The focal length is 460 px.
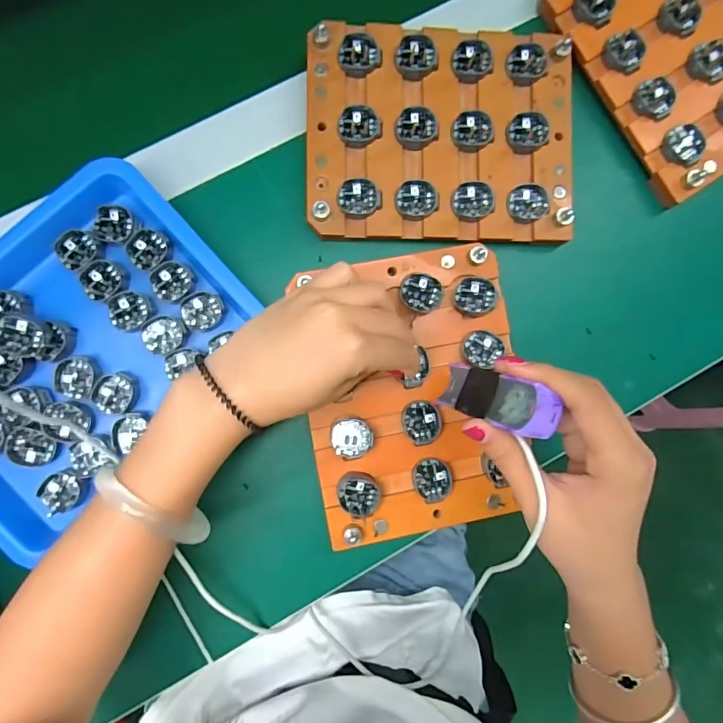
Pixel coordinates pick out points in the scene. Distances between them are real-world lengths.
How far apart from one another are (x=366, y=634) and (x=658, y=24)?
493 mm

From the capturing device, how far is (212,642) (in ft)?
1.044

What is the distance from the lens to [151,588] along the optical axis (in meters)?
0.259

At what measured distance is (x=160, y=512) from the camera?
0.243 metres

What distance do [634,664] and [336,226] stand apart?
0.312 m

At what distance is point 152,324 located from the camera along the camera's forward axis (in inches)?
12.18

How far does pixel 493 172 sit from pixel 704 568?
1.249 m

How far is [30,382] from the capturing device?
0.988 feet

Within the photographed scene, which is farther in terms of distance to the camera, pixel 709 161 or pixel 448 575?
pixel 448 575

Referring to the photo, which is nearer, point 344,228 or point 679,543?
point 344,228

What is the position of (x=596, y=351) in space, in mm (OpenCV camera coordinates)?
(177, -8, 347)

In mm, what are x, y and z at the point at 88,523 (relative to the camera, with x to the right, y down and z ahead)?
(-139, 83, 234)

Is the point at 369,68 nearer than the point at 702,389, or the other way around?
the point at 369,68

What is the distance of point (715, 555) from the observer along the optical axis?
1108 mm

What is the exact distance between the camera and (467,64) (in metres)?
0.322

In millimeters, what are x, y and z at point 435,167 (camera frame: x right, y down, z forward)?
(52, -137, 323)

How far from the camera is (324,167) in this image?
0.317m

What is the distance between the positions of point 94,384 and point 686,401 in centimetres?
116.1

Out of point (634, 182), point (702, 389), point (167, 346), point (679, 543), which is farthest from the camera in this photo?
point (679, 543)

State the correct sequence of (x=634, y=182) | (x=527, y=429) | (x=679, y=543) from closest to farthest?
(x=527, y=429)
(x=634, y=182)
(x=679, y=543)

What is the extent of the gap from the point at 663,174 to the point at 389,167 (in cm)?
20.3

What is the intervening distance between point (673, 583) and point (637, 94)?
1.292 meters

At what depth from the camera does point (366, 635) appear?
1.110 ft
